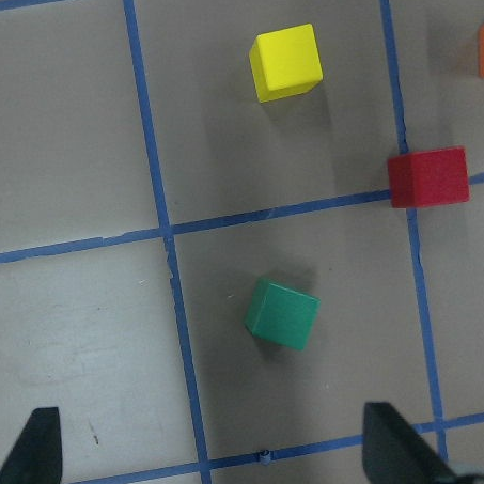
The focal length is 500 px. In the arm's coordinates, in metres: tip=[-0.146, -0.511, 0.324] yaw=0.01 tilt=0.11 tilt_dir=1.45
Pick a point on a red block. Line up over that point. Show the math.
Red block: pixel (426, 177)
Going straight down, the gripper lands at: (180, 295)
Gap right in the picture: about 0.218 m
Gap up in the picture: about 0.106 m
Picture right, in the arm's axes = (cos(yaw), sin(yaw)) = (cos(0.01), sin(0.01)) = (1.000, 0.010)
Picture up, in the arm's axes = (-sin(yaw), cos(yaw)) = (-0.010, 1.000)
Move = gap right * picture right + gap up * picture up = 0.218 * (1.000, 0.010) + 0.106 * (-0.010, 1.000) = (0.217, 0.108) m
Goal = tip + move = (-0.146, -0.511) + (0.217, 0.108) = (0.071, -0.403) m
Length of the move = sqrt(0.217^2 + 0.108^2) = 0.242 m
Lined up before the move (within 0.02 m)? 0.242 >= 0.02, so no
